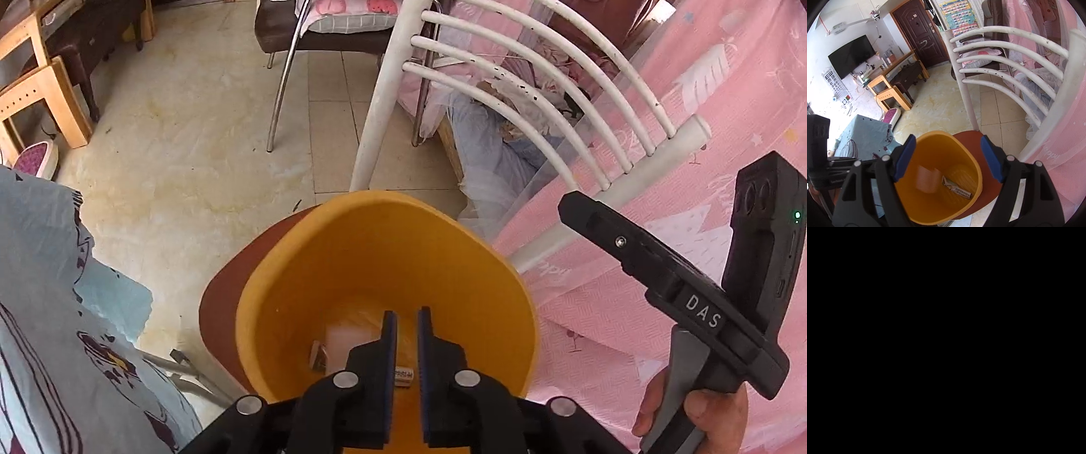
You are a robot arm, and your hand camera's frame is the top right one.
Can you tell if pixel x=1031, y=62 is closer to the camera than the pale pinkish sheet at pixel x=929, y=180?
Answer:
No
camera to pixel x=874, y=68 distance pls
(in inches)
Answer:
64.1 inches
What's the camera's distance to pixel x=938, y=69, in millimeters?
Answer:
2470 millimeters
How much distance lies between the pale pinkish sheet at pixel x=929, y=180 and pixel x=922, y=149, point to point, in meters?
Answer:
0.145 meters
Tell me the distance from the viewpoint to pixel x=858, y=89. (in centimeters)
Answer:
135.5 centimeters
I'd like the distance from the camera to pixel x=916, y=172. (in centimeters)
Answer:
30.2 centimeters
